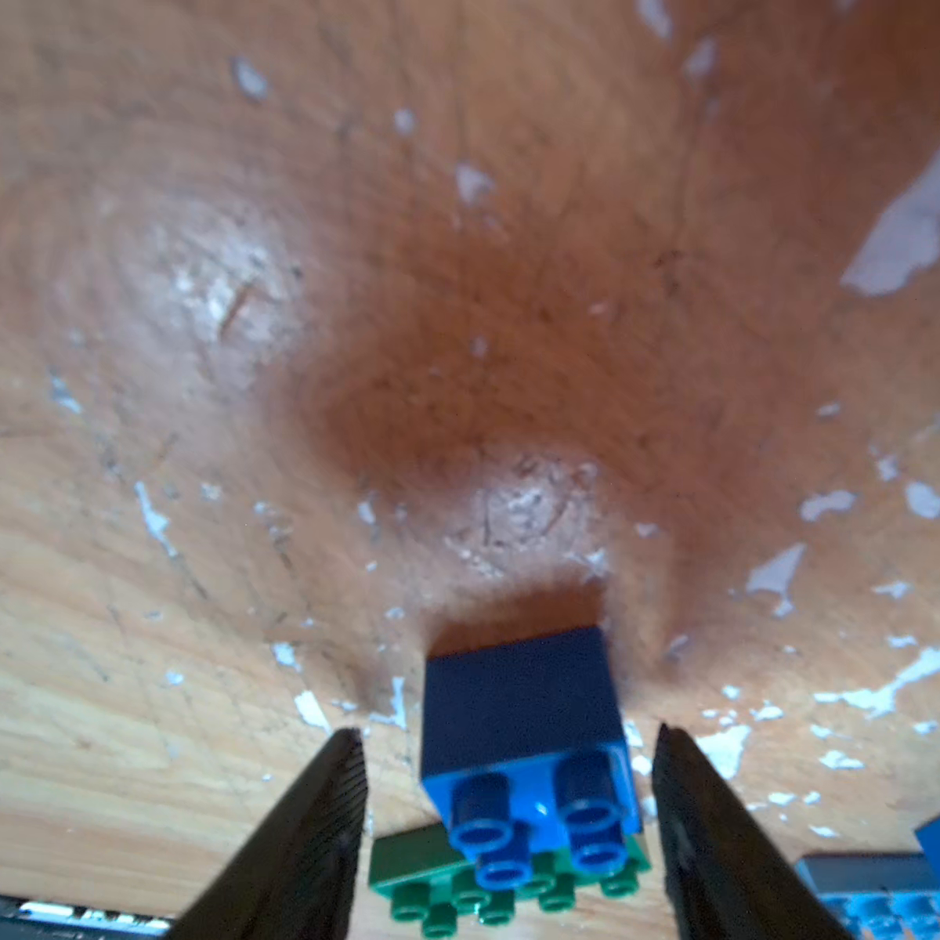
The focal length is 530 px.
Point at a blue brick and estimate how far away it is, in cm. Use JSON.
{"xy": [529, 785], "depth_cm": 8.2}
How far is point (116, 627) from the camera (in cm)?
8.3
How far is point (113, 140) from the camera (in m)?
0.05
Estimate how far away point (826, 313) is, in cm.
6.2
